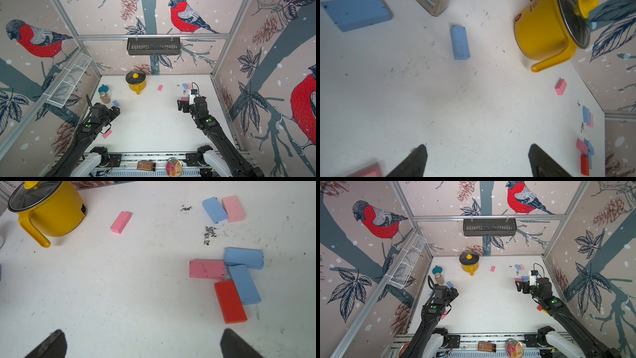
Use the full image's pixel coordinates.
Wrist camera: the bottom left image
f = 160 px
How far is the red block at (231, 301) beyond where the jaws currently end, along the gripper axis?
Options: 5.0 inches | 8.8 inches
5.0 inches
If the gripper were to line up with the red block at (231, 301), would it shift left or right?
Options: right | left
right
